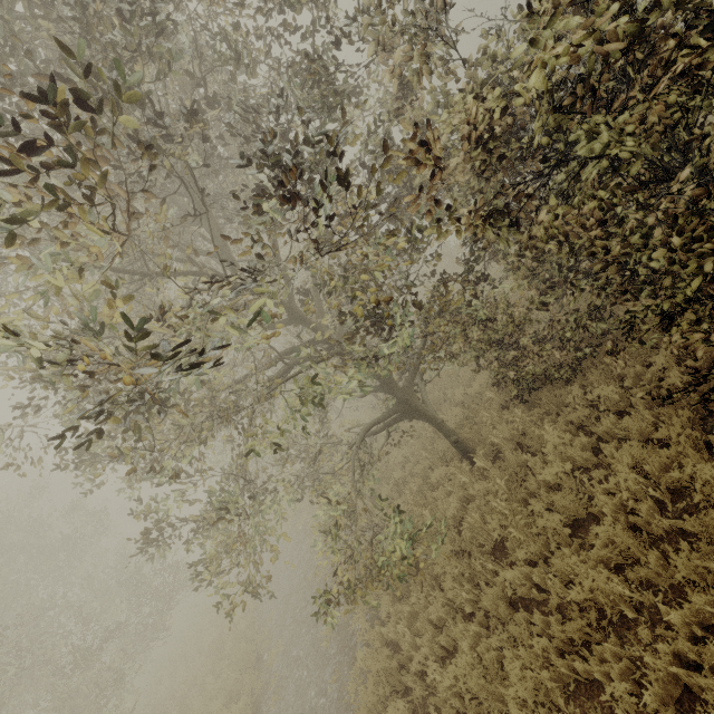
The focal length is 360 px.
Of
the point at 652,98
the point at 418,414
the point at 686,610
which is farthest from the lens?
the point at 418,414

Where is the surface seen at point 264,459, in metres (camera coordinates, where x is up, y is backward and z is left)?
(-5.86, -20.48, 5.28)

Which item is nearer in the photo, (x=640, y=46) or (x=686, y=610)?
(x=640, y=46)

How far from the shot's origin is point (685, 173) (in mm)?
2379

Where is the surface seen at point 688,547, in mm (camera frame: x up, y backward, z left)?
(-2167, -4066, -3780)

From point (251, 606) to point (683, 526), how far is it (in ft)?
46.1

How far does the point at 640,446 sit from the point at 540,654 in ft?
9.93

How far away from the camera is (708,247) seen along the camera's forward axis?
105 inches

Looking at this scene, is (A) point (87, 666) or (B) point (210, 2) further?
(A) point (87, 666)

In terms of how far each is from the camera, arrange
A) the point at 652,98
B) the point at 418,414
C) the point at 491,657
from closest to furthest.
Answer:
1. the point at 652,98
2. the point at 491,657
3. the point at 418,414

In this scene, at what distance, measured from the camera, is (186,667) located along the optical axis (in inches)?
515

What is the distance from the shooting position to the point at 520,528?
18.4 feet

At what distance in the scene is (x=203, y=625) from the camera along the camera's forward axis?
1645 cm

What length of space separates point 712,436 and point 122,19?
8331mm

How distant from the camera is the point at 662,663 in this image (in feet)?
11.3

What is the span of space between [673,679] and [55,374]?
620cm

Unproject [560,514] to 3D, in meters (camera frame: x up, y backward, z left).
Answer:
(-2.38, -5.39, -3.07)

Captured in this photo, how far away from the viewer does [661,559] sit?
4.24 metres

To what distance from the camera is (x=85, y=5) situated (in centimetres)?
362

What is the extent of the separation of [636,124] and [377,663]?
25.6ft

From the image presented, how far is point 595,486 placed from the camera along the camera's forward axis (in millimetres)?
5445

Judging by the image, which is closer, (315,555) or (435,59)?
(435,59)

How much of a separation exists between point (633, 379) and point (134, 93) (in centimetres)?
765
